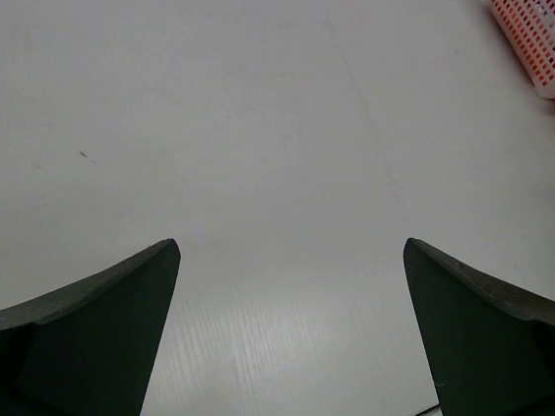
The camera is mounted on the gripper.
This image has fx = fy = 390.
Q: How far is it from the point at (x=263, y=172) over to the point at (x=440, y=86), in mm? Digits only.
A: 304
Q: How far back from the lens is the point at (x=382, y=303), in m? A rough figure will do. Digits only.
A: 0.35
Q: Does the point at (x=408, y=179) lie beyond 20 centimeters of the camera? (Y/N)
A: Y
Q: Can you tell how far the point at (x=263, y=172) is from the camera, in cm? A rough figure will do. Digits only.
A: 36
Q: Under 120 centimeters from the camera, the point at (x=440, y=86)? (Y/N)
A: Y
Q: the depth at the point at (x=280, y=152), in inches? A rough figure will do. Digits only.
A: 15
